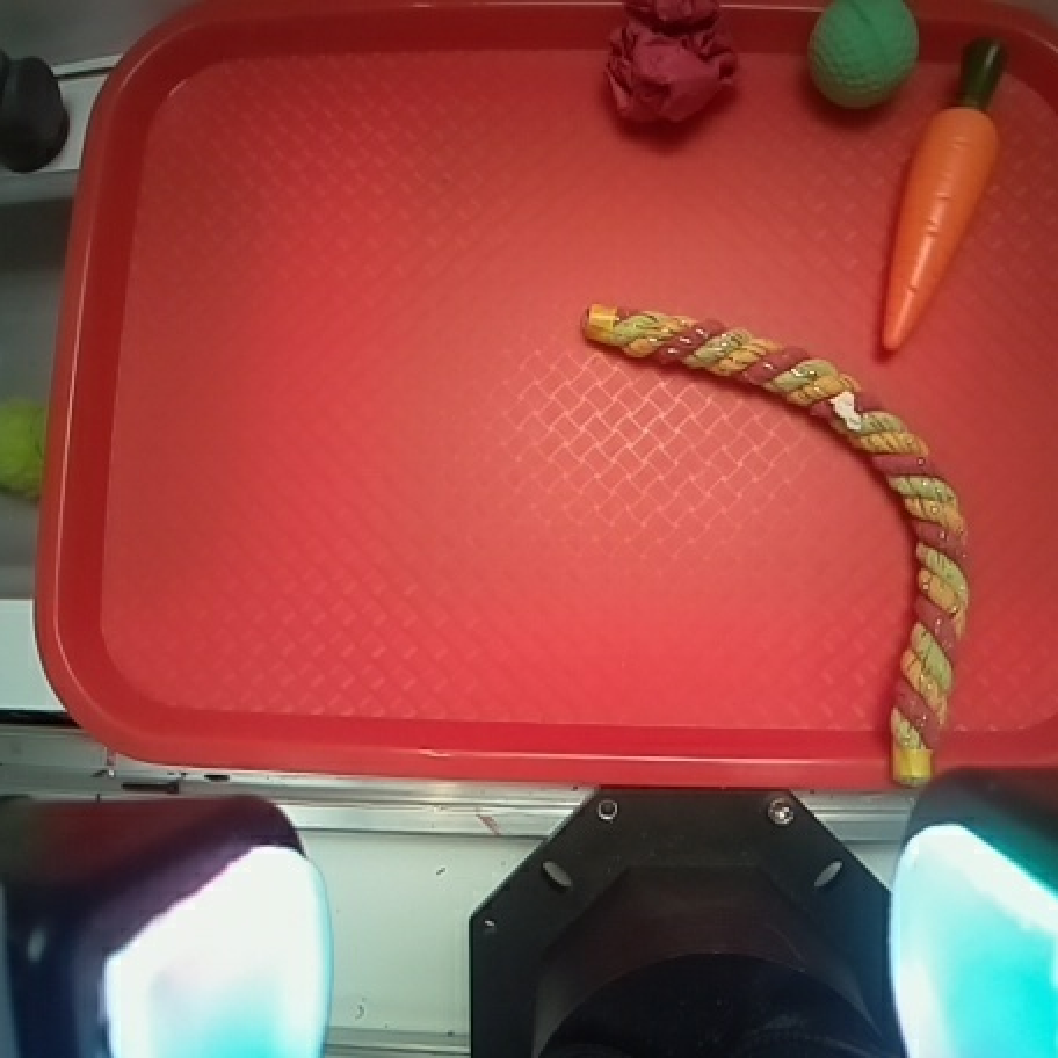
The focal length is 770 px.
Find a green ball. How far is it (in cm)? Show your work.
Pixel: (864, 49)
Endpoints: (808, 54), (917, 54)
Apparent span = 917 - 808 = 109 px
Actual span ≈ 4.0 cm
Distance from the camera = focal length * actual span / apparent span = 770 * 4.0 / 109 = 28.3 cm
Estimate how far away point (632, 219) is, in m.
0.295
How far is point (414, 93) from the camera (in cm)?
30.2
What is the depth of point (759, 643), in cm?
27.8
